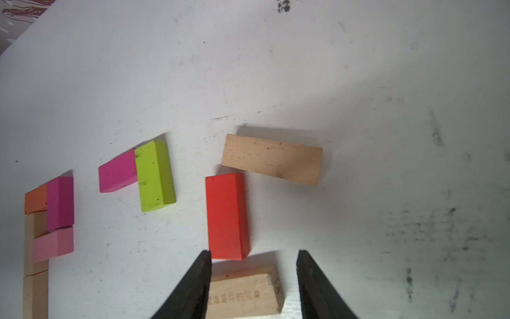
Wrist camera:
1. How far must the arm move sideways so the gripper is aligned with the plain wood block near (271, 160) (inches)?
About 0.5 inches right.
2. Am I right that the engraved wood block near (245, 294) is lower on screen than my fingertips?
Yes.
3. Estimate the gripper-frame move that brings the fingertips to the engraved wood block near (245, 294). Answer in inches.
It's 0.3 inches left, 2.0 inches down and 0.4 inches forward.
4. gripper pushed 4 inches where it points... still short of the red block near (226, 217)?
no
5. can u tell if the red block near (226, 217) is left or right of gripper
Pretty sure it's left.
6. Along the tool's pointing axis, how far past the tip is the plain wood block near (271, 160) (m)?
Roughly 0.053 meters ahead of the tips.
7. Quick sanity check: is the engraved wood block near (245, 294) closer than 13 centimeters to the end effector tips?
yes
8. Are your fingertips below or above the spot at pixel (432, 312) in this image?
The fingertips appear above the spot at pixel (432, 312) in the image.
